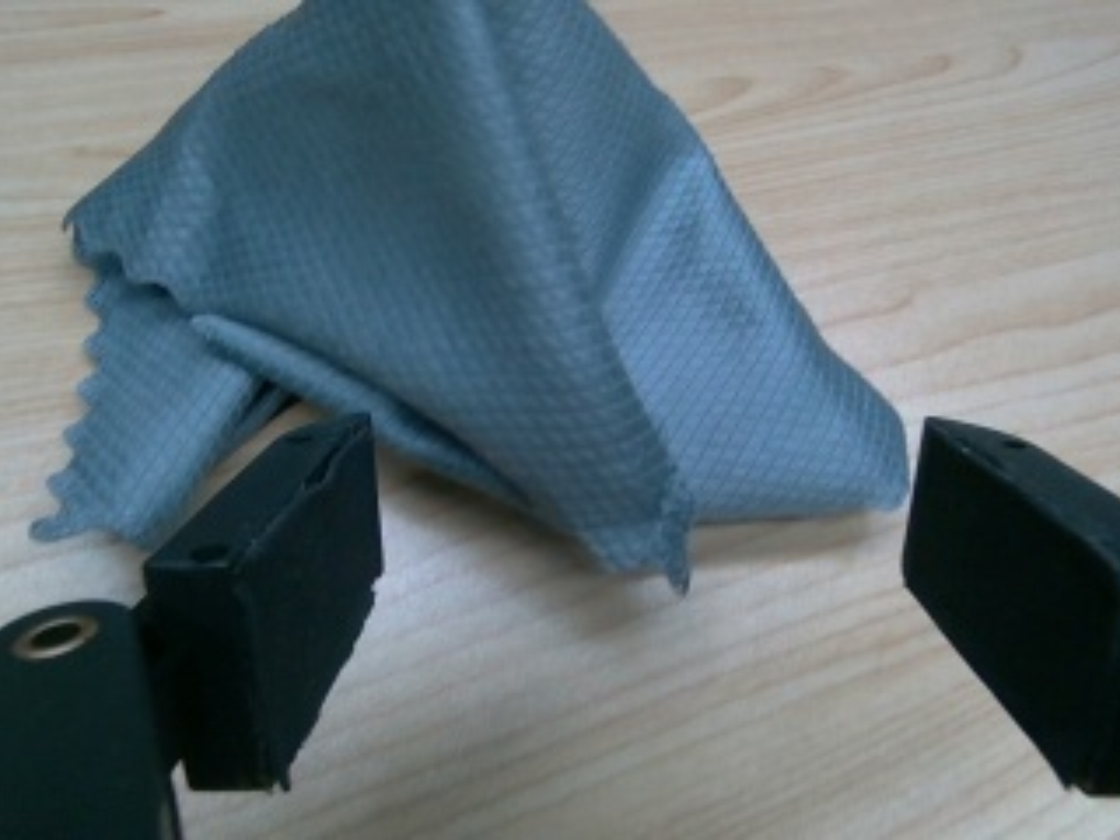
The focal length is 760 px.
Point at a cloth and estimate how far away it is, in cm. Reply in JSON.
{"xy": [530, 264], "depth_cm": 11.9}
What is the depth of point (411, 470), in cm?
15.2
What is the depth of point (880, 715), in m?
0.138
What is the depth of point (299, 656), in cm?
7.4
